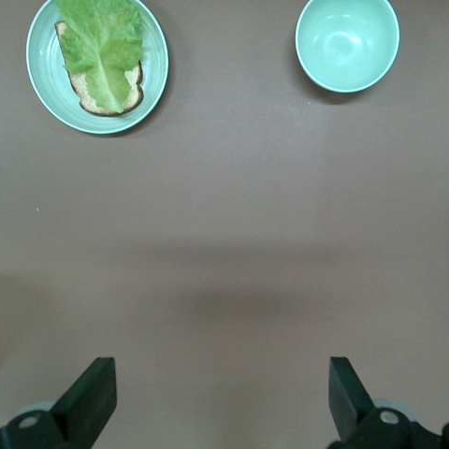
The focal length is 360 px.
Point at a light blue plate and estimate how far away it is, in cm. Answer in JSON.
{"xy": [346, 37], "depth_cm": 50.8}
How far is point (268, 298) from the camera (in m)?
0.580
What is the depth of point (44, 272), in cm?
58.2
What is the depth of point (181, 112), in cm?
53.9
